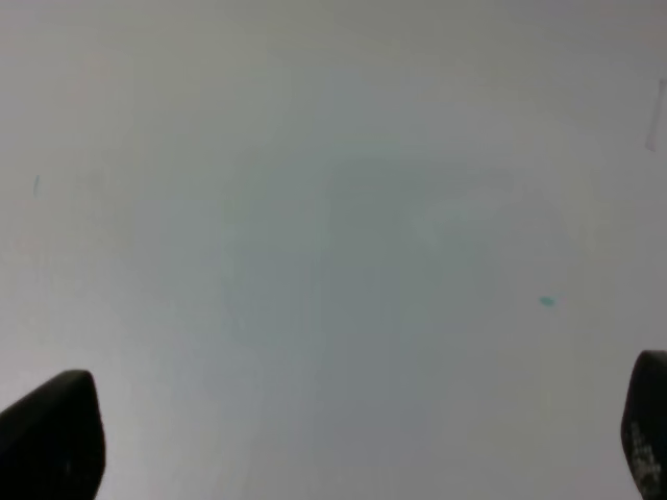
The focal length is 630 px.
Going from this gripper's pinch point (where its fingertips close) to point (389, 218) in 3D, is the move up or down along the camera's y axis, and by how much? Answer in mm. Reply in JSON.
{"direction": "up", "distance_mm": 55}

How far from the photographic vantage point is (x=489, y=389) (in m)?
0.378

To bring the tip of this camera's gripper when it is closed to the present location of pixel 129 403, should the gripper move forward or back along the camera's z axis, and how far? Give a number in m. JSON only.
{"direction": "back", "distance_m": 0.019}

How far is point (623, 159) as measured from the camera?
483 mm

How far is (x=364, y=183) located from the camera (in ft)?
1.465

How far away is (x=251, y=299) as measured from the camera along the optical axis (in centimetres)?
39.2

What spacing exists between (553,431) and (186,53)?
374mm

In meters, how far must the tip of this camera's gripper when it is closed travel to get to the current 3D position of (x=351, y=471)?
0.240

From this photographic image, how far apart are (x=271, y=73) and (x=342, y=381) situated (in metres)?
0.251

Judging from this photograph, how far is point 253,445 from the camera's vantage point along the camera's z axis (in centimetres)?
34.8

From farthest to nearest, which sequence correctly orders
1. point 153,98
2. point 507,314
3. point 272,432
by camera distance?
1. point 153,98
2. point 507,314
3. point 272,432

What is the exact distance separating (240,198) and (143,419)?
0.331m

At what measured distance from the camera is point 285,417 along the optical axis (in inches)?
14.09

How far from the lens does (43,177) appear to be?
42.2 centimetres

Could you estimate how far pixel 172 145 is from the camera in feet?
1.464

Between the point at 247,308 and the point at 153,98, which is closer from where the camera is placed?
the point at 247,308

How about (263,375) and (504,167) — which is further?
(504,167)

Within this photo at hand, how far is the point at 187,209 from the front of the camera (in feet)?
1.380

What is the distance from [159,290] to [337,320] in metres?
0.110

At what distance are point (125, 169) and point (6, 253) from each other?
0.300ft

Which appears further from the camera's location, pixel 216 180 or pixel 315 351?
pixel 216 180

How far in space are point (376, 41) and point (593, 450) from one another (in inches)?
18.21

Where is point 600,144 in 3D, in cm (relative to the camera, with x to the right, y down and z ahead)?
(20.1, -8.4, 48.9)

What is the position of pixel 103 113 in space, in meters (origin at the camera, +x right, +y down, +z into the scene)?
(-0.168, -0.101, 0.454)

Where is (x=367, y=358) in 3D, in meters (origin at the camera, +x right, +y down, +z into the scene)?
(0.017, 0.063, 0.380)

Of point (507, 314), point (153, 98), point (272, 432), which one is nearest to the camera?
point (272, 432)

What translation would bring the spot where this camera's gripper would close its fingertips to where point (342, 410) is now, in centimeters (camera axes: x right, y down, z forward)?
(-0.2, 6.0, 23.9)
